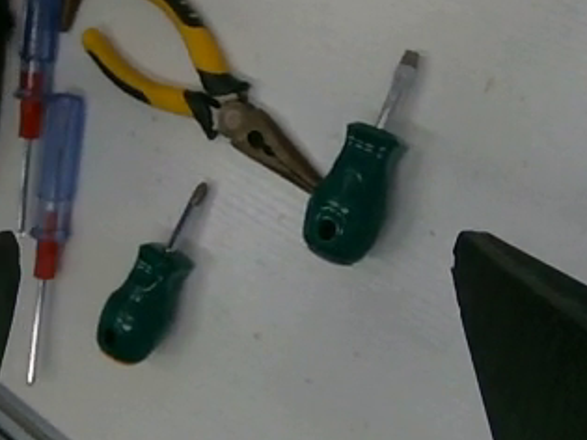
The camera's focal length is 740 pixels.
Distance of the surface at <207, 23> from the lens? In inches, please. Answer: approx. 14.1 in
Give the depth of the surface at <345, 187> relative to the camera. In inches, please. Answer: approx. 12.1 in
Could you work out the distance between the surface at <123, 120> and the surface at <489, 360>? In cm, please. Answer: approx. 28.8 cm
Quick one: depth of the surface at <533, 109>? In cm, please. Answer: approx. 30.2 cm
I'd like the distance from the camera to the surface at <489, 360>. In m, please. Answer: approx. 0.135 m
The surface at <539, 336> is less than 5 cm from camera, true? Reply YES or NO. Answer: NO
